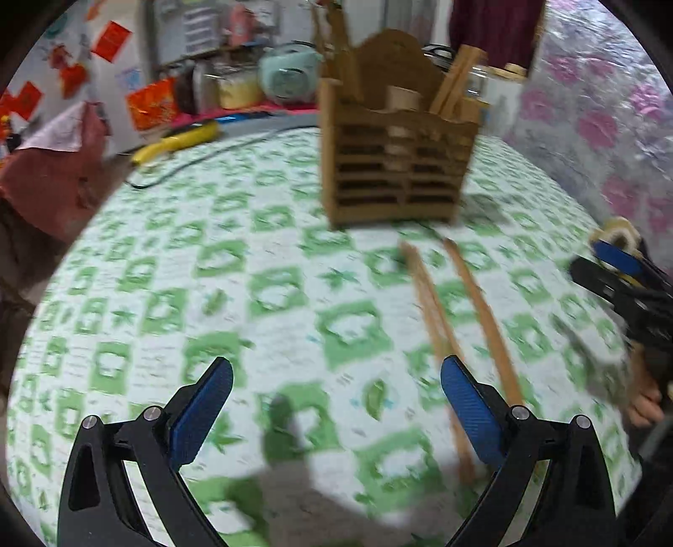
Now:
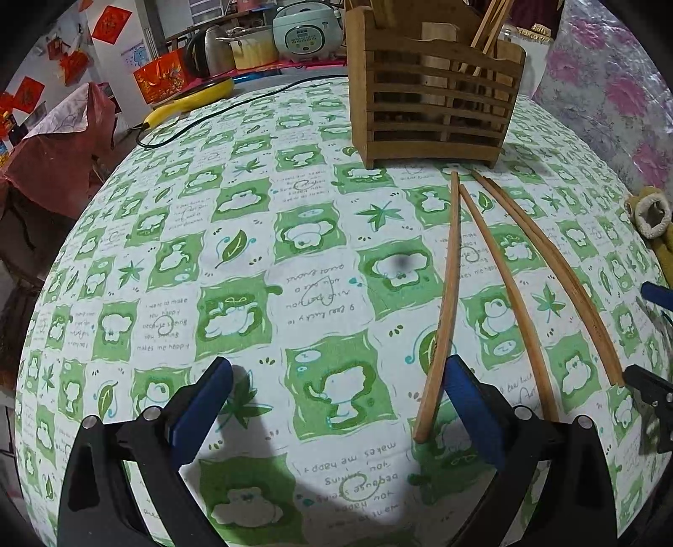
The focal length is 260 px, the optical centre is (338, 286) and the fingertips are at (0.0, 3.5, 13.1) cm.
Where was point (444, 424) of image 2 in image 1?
[383, 454]
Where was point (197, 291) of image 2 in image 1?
[183, 340]
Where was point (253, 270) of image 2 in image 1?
[229, 326]
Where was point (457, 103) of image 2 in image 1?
[417, 168]
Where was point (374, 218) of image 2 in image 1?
[333, 281]
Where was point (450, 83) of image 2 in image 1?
[411, 149]
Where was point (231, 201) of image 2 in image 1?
[212, 260]
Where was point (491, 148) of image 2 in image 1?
[449, 205]
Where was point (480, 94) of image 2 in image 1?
[439, 157]
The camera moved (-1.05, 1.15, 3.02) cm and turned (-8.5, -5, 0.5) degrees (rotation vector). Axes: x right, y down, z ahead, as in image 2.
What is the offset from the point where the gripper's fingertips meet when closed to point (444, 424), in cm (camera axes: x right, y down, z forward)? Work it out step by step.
Match in image 1: (383, 454)
Lens distortion: too large to triangulate
Estimated depth ≈ 9.7 cm
Right of the camera ≈ 4.7 cm
Down from the camera ≈ 6.1 cm
Offset = (right, down, depth) − fingertips = (4.7, 6.1, 9.7) − (0.0, 3.5, 13.1) = (4.7, 2.6, -3.4) cm
Would closing now pinch that exact spot? maybe
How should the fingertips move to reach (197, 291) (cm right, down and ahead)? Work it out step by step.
Match in image 1: (183, 340)
Lens distortion: too large to triangulate
Estimated depth ≈ 13.6 cm
Right of the camera ≈ -8.2 cm
Down from the camera ≈ 0.3 cm
Offset = (right, down, depth) − fingertips = (-8.2, 0.3, 13.6) − (0.0, 3.5, 13.1) = (-8.2, -3.2, 0.5) cm
Would closing now pinch that exact spot? no
